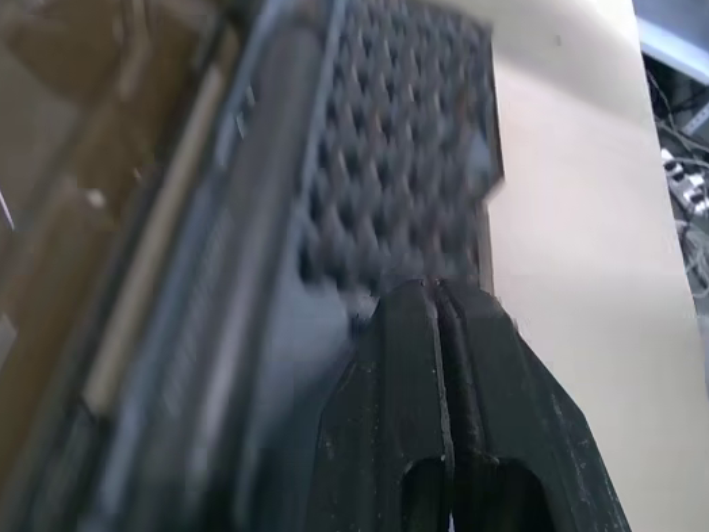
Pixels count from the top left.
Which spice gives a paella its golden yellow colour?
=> Saffron
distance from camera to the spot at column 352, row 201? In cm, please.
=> Looks like 11.5 centimeters.
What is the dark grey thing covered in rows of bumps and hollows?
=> It looks like egg-crate foam
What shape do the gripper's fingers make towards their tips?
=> A tapered, blunt point
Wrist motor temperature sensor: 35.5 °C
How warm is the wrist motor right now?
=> 35.5 °C
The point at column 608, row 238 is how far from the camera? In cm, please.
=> It's about 17.1 centimeters away.
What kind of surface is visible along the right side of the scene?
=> It is a smooth, pale, off-white tabletop.
